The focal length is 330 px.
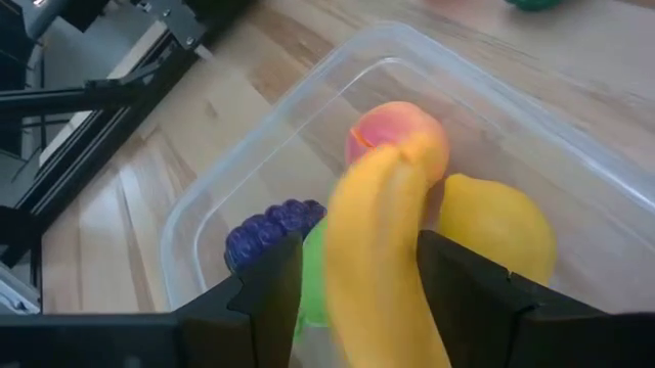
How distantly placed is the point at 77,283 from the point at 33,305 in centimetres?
6.4

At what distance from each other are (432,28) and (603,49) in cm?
10.1

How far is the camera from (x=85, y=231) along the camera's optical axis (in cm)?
36.0

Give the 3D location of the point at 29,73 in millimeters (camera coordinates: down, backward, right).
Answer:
(-1211, -3516, -3198)

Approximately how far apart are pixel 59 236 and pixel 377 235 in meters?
0.43

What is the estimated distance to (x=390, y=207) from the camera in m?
0.11

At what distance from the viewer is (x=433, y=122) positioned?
0.16 metres

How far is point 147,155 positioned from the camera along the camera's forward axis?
1.161ft

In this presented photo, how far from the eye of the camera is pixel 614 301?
13.3 centimetres

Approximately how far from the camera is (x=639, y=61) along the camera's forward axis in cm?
16.1

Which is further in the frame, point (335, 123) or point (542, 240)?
point (335, 123)

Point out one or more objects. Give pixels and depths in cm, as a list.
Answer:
- smooth yellow banana (384, 255): 10.9 cm

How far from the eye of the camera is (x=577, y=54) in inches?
6.93

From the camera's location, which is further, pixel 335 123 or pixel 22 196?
pixel 22 196

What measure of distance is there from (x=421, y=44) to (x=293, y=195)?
0.431 ft

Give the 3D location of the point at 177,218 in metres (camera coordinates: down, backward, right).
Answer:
(0.017, -0.181, -0.082)

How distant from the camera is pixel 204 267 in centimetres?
18.1

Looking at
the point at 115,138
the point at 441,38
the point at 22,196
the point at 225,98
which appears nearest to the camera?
the point at 441,38
